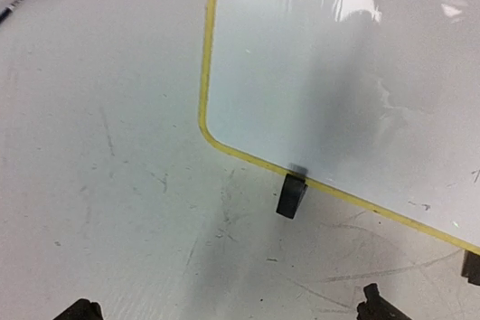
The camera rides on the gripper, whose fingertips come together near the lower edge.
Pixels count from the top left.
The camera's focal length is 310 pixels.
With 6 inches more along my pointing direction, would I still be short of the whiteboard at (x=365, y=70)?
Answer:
no
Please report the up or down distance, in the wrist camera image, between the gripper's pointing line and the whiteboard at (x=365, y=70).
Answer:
2.5 inches up
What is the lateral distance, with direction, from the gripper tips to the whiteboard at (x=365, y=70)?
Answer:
2.8 inches right
